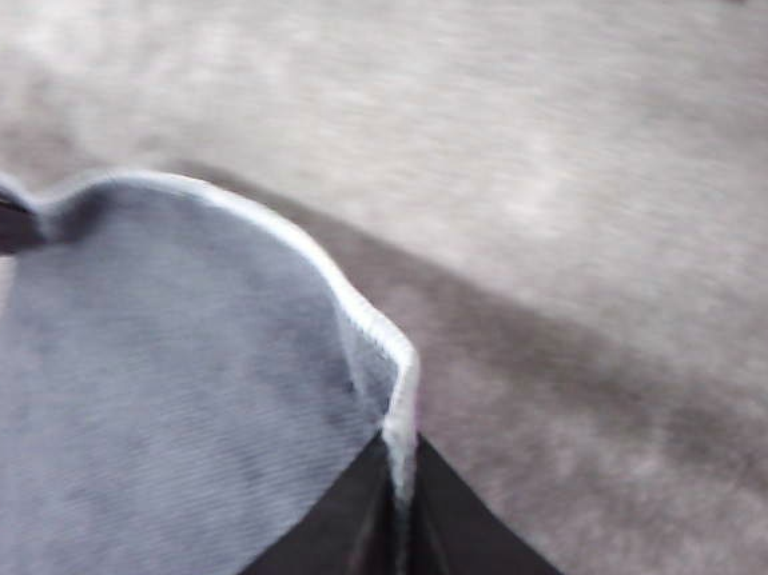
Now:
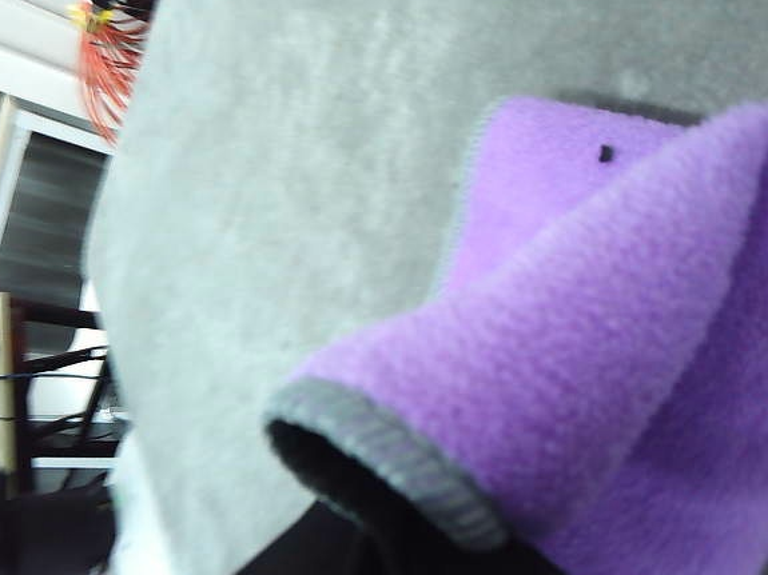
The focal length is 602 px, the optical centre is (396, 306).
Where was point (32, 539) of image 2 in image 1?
out of view
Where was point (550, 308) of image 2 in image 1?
out of view
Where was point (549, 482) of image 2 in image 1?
moved
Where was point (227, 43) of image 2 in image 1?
out of view
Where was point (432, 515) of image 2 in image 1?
on the gripper
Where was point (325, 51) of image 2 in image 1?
out of view
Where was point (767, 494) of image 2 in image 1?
out of view
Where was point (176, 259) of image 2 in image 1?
out of view
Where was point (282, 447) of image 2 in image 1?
on the gripper
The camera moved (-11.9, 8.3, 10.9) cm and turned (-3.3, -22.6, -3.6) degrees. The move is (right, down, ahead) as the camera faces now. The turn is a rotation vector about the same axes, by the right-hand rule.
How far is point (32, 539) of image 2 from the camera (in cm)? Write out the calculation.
Same point in image 1: out of view, so can't triangulate
Depth ≈ 39.3 cm
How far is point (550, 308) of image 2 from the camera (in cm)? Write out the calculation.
Same point in image 1: out of view, so can't triangulate
Depth ≈ 9.0 cm
